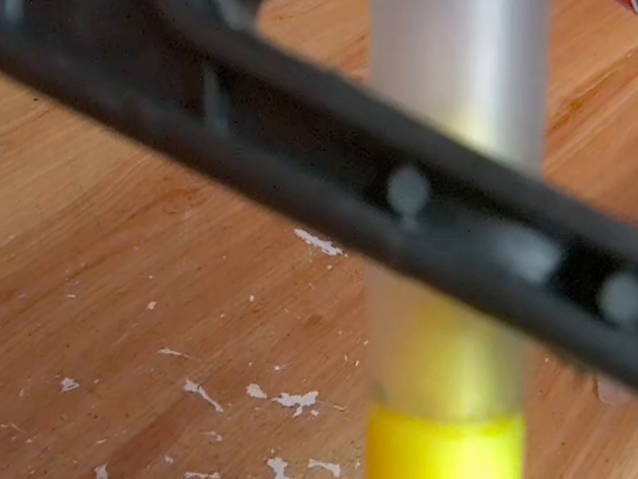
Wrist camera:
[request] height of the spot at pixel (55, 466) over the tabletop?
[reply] 0.000 m
